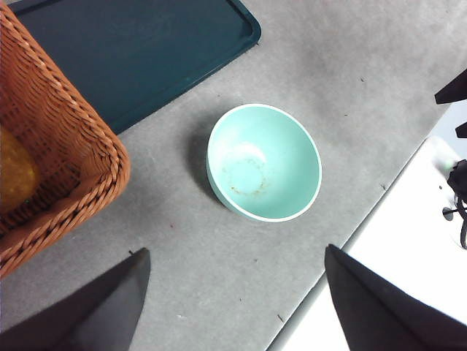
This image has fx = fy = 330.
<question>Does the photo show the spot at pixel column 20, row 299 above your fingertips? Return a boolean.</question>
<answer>false</answer>
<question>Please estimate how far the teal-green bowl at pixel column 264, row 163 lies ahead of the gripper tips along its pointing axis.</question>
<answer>approx. 10.0 inches</answer>
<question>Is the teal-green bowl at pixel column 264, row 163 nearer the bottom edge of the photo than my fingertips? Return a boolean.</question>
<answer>false</answer>
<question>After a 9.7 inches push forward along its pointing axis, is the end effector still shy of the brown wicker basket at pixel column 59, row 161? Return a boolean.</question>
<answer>false</answer>
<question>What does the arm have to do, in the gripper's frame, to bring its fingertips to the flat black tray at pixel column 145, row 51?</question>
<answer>left 4.1 inches, then up 2.8 inches, then forward 11.2 inches</answer>
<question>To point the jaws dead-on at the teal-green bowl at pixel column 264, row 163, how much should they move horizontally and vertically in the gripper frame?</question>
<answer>right 1.1 inches, then down 1.9 inches</answer>
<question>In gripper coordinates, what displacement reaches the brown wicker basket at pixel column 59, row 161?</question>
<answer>left 6.3 inches, then down 0.8 inches, then forward 6.9 inches</answer>
